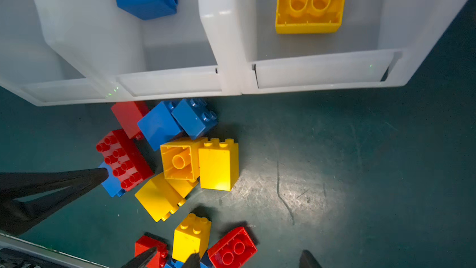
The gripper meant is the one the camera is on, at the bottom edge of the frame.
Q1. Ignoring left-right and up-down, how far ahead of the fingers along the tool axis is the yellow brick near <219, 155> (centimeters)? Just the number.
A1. 9.8

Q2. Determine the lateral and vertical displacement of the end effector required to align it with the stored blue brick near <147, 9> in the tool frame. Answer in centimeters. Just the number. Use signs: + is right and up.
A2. -8.5, 12.2

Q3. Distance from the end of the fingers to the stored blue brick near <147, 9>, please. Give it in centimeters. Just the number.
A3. 20.9

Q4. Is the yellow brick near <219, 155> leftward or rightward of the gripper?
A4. left

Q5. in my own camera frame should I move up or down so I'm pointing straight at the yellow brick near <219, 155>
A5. up

